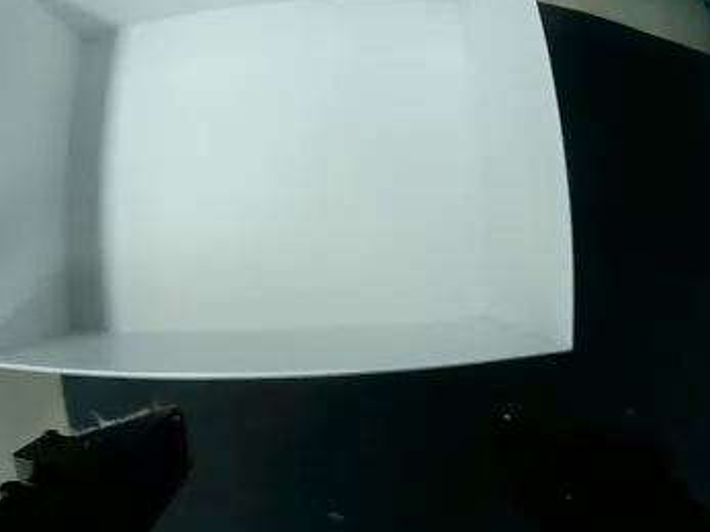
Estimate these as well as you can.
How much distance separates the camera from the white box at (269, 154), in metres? 0.339 metres
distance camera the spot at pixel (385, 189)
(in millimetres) 343 millimetres
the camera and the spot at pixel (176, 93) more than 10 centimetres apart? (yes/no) yes
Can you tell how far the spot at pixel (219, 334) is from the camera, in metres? 0.327 metres
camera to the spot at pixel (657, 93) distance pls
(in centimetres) 35.4 centimetres
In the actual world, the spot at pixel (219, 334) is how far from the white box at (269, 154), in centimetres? 15.0 centimetres
